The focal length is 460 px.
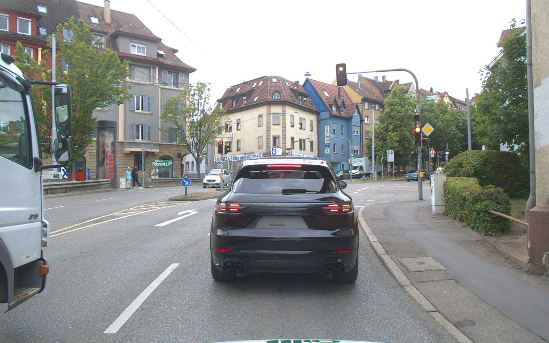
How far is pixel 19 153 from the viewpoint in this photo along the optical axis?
3.97 meters

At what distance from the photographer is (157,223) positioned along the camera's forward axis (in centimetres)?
1216

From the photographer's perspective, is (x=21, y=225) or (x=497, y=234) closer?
(x=21, y=225)

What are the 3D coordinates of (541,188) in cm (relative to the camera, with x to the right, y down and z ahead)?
(362, 26, 636)

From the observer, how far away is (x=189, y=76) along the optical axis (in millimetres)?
58513

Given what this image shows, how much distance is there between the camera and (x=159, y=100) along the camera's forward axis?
5570 cm

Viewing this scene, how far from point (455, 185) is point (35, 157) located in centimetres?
933

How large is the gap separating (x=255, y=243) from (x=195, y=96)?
4638 centimetres

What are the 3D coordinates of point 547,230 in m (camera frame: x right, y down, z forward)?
(3.61, 0.80, 6.20)

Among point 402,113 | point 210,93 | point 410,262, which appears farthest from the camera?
point 402,113

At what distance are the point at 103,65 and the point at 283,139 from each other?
41.8 metres

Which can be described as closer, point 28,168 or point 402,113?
point 28,168

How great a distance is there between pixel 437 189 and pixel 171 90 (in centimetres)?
4838

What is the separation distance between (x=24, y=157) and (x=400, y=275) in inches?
199

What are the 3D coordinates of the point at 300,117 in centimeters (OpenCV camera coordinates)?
(347, -788, 7371)

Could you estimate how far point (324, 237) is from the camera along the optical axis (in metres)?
5.54

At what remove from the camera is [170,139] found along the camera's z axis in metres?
51.1

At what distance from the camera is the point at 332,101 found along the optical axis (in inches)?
3099

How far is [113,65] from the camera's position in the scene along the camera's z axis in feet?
93.1

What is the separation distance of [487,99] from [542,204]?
39.0 feet

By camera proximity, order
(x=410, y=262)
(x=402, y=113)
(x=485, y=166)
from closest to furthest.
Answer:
(x=410, y=262)
(x=485, y=166)
(x=402, y=113)

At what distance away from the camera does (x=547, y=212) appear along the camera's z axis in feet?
20.4

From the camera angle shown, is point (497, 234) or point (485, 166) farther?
point (485, 166)
